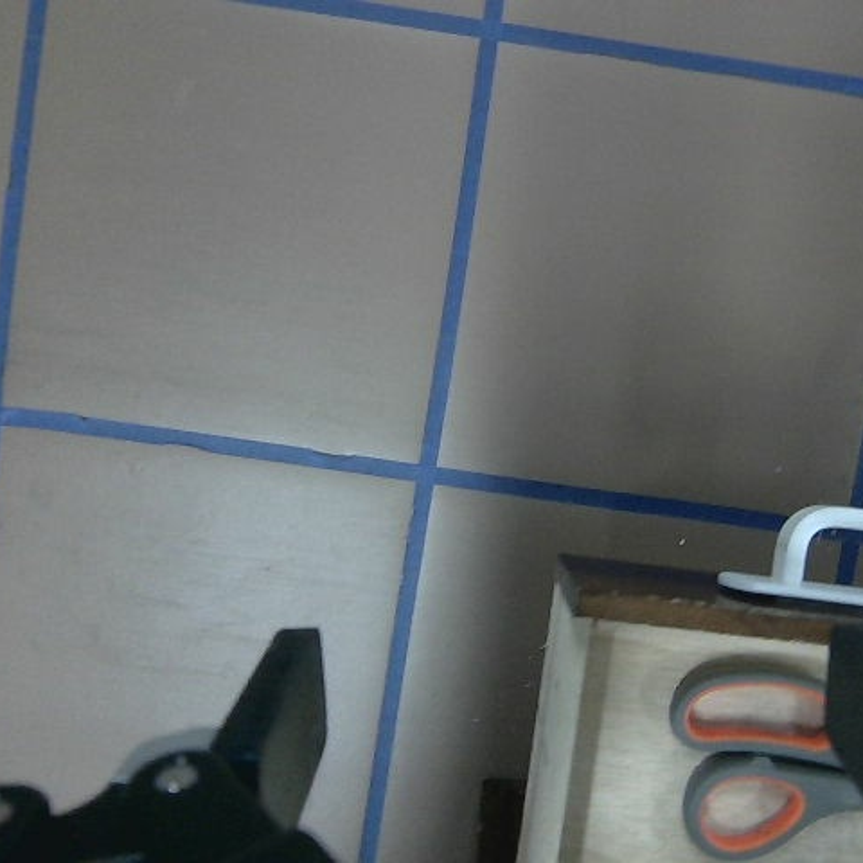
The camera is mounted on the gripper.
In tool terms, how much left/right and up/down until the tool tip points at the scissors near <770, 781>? You'd go 91 millimeters to the right and 144 millimeters down.
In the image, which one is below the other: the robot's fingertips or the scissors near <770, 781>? The scissors near <770, 781> appears below the robot's fingertips in the image.
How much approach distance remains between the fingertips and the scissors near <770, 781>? Approx. 165 millimeters.
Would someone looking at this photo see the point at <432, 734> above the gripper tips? No.
